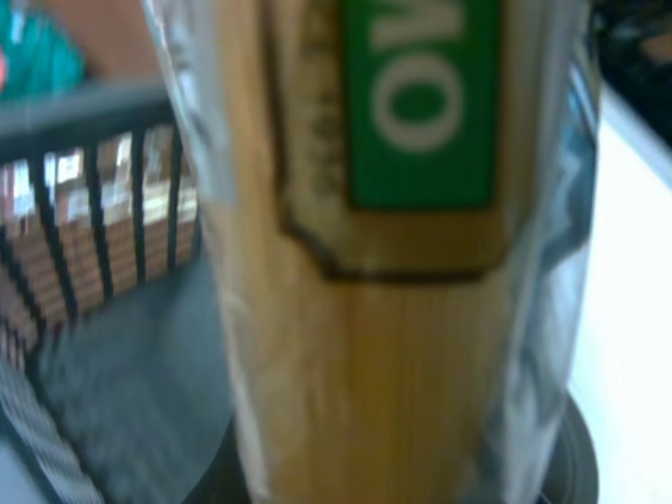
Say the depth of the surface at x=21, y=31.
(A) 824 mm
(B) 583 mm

B

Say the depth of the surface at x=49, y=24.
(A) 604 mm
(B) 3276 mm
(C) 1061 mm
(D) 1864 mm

A

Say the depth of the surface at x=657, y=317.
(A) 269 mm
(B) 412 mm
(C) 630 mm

B

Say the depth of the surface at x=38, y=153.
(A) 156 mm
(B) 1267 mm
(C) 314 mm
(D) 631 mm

C

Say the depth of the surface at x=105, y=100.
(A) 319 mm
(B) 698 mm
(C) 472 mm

A

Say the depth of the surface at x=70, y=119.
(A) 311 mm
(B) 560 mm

A

